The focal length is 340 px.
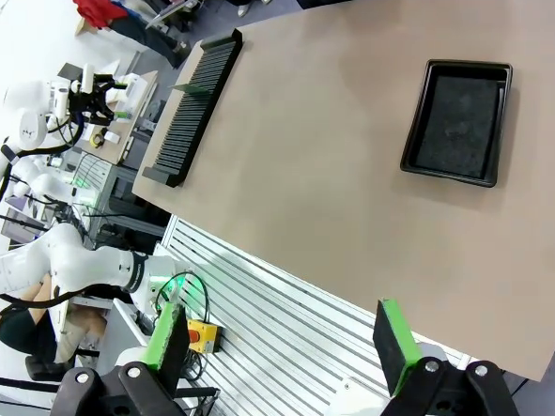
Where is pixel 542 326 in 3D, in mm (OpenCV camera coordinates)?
(311, 136, 289)

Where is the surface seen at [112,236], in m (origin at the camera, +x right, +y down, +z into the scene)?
(-1.206, 0.203, 2.258)

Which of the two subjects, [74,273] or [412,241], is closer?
[412,241]

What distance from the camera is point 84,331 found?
78.83 inches

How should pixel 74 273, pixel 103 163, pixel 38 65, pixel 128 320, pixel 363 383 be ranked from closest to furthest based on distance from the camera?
pixel 363 383 → pixel 74 273 → pixel 128 320 → pixel 103 163 → pixel 38 65

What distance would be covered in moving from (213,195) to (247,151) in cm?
13.1

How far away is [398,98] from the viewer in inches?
20.14

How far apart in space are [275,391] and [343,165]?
512mm

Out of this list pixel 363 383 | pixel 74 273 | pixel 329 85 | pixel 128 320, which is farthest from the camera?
pixel 128 320

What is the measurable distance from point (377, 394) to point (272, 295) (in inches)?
13.12

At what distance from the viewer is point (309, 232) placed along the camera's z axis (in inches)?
22.11

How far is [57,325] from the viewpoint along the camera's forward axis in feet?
5.777

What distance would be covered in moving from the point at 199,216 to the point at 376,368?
51.0cm

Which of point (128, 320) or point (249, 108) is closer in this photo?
point (249, 108)

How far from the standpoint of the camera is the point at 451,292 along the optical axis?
0.382 metres

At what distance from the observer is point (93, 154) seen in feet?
6.951

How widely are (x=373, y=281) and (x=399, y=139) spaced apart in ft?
0.719

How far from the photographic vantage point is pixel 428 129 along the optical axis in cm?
44.9

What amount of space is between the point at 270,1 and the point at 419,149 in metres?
2.746

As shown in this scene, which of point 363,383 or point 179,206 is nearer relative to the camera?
point 363,383

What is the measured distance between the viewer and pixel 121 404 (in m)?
0.085

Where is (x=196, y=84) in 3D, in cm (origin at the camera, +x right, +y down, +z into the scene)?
(-24.3, -37.5, 95.4)

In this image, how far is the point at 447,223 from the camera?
0.410 m
